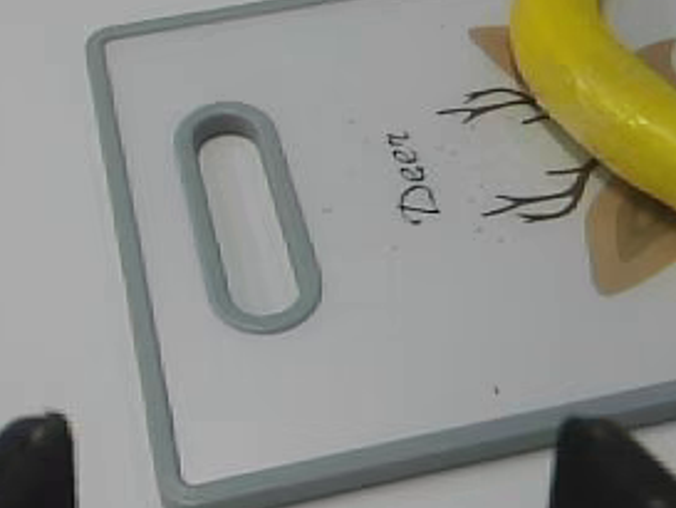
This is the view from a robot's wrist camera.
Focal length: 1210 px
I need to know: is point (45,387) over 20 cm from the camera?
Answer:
Yes
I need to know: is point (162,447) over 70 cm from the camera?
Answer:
No
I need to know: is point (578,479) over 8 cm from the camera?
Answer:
Yes
